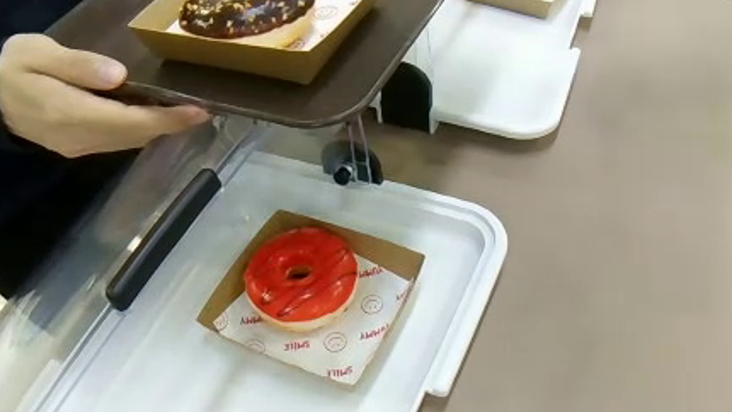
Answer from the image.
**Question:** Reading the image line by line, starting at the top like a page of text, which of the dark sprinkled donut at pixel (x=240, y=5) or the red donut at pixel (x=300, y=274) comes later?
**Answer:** the red donut

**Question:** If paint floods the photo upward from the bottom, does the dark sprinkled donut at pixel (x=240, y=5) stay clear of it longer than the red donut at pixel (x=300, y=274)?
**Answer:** yes

